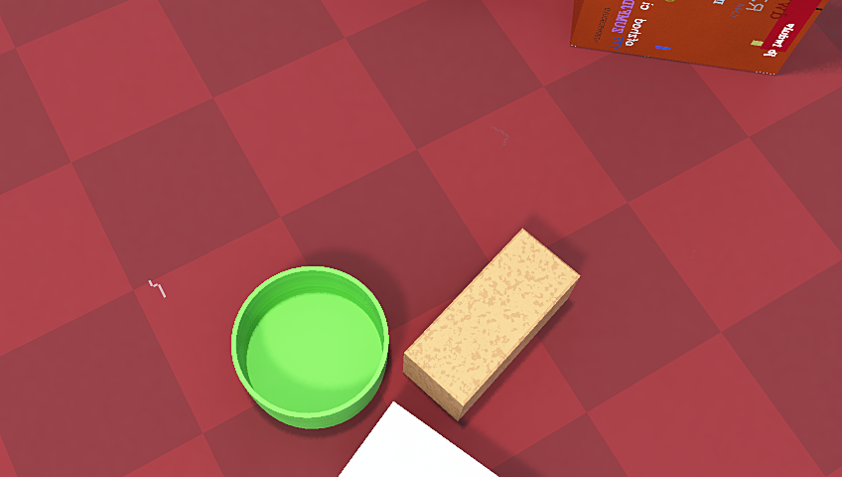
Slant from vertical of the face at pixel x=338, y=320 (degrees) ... 90
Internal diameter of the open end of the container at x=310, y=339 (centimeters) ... 4.2
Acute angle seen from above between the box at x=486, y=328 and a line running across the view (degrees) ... 48
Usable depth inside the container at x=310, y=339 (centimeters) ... 1.8
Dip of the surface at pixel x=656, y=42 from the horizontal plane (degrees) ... 90
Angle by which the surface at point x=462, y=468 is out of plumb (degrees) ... 90
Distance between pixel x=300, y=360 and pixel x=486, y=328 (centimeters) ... 5.8
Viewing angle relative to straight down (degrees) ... 23
